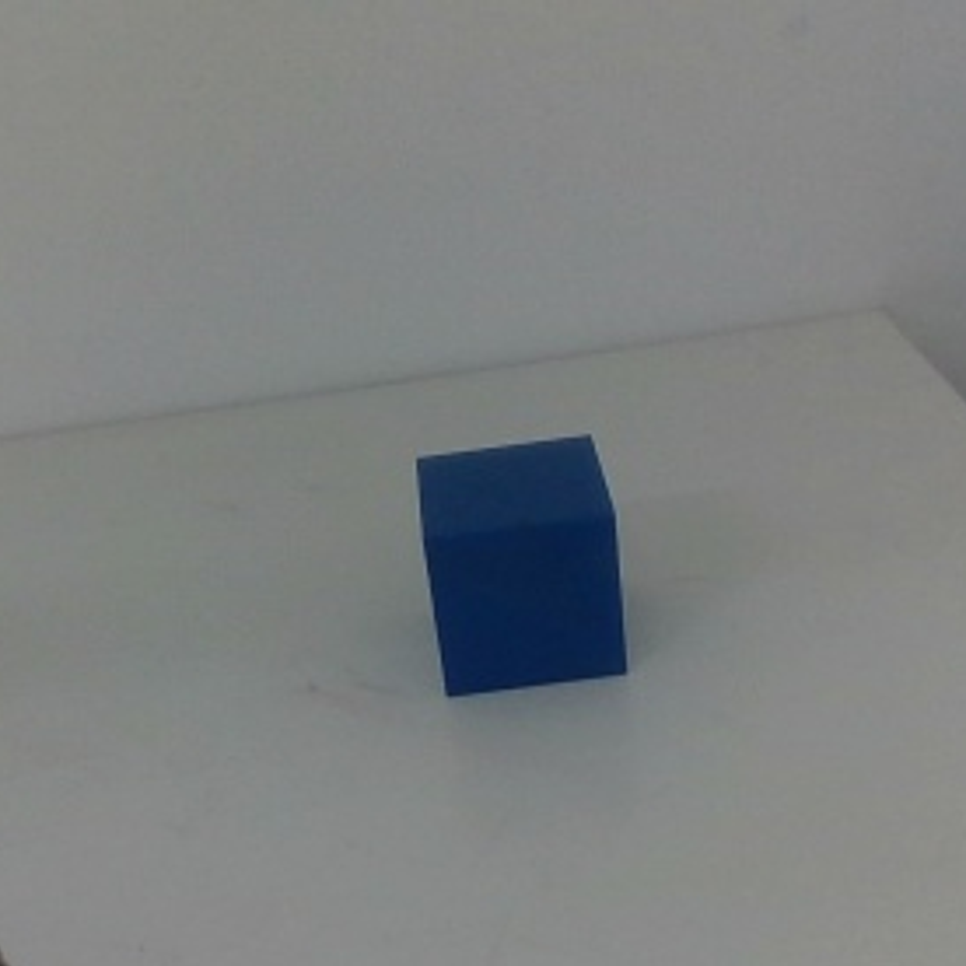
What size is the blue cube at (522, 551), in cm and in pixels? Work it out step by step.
Real size ≈ 6.9 cm
Endpoints: (508, 446), (540, 685)
Size in pixels = √((540 - 508)² + (685 - 446)²) = 241 px
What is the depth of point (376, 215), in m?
0.606
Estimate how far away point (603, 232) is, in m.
0.614
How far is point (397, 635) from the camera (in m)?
0.471
